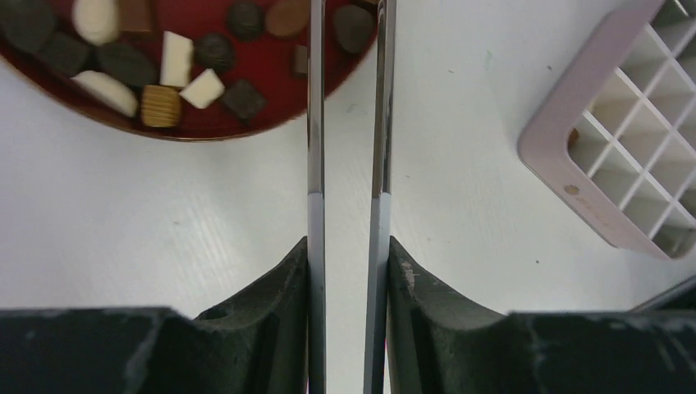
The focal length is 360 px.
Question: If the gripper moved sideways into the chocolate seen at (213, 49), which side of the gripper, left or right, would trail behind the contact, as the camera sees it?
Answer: Right.

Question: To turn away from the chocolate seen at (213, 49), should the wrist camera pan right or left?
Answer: Right.

